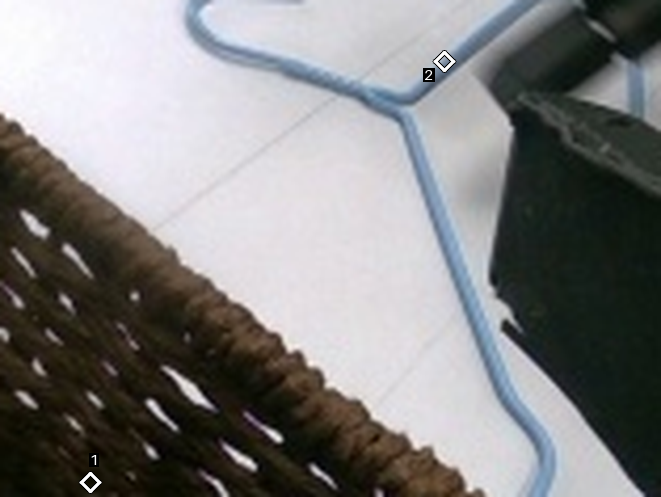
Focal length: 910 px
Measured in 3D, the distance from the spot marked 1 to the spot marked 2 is 28 cm.
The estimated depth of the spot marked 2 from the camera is 41 cm.
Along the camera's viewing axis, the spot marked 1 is 18 cm out.
